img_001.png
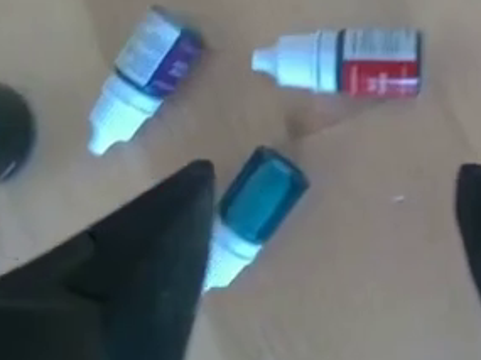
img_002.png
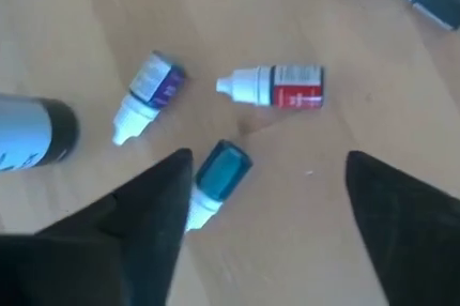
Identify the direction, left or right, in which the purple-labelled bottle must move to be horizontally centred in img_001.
Right.
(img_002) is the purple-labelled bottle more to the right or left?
Left.
